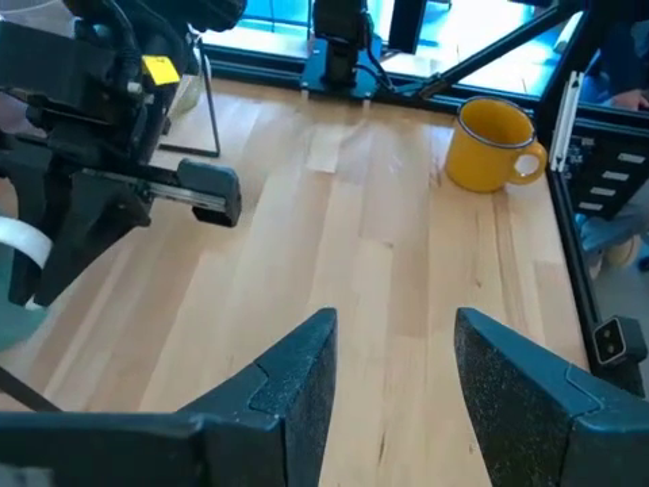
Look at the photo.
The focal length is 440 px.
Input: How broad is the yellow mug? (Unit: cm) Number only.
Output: 13.7
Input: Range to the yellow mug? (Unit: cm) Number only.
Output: 59.9
